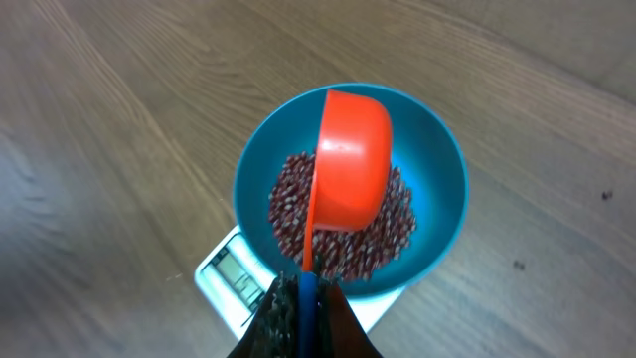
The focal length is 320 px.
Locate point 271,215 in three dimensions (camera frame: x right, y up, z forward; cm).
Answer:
(-3.7, -3.2, 27.6)

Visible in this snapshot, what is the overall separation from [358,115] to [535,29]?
38.8 cm

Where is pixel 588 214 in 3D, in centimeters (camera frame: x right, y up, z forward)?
(25.1, -3.4, 29.3)

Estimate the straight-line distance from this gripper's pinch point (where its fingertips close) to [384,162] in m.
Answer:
0.058

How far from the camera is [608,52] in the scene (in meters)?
0.355

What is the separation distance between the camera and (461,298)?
0.281 meters

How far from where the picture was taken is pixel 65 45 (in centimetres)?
51.7

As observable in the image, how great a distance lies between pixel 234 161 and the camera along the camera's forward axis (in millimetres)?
375

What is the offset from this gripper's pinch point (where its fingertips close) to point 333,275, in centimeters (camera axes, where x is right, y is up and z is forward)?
(1.4, -4.2, 15.7)

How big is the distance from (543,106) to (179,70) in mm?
456

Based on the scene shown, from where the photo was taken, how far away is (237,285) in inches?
11.82

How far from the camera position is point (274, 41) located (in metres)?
0.446

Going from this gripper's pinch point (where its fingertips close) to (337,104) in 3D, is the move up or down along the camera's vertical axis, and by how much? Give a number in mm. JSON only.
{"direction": "up", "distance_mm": 64}

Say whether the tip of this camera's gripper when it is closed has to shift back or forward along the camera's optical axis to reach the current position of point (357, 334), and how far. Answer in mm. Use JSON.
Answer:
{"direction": "back", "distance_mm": 34}

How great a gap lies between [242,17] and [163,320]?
41.4cm

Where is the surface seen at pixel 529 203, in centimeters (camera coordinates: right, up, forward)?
(20.4, -2.5, 30.5)

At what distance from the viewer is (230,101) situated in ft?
1.357

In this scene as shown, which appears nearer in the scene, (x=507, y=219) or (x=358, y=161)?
(x=358, y=161)

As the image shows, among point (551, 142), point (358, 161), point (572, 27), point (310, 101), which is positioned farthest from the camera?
point (572, 27)

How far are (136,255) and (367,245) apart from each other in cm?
25.2

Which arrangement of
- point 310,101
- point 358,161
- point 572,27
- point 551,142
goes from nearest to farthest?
point 358,161 → point 310,101 → point 551,142 → point 572,27

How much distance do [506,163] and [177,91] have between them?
0.409m

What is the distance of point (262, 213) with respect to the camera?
272 millimetres

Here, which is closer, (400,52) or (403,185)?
(403,185)

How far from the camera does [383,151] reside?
126 mm

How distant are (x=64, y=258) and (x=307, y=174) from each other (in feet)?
0.981

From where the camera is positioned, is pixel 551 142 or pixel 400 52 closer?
pixel 551 142
